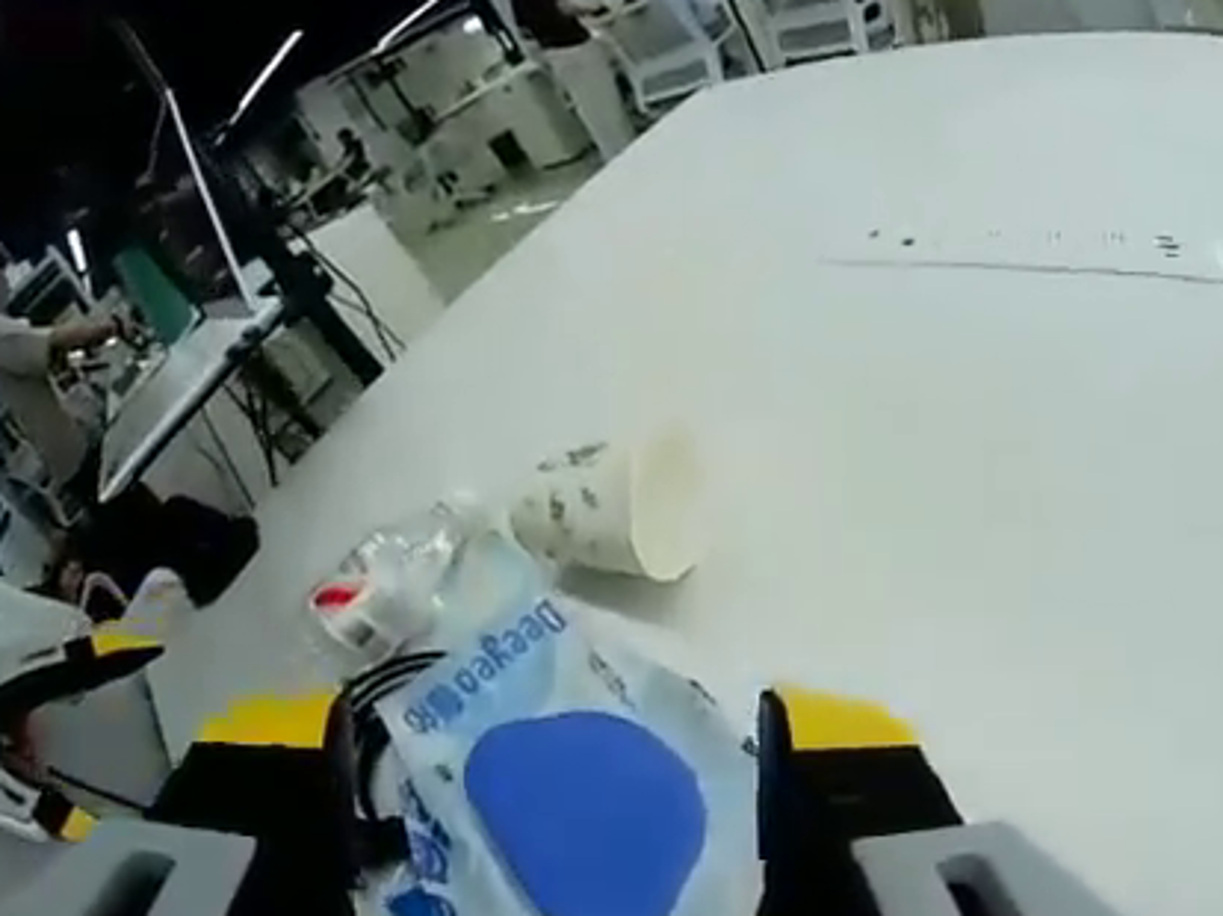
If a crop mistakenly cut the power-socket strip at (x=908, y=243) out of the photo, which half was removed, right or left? Right
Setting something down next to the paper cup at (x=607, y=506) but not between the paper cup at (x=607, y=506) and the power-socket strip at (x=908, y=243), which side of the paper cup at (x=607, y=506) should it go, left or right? Left
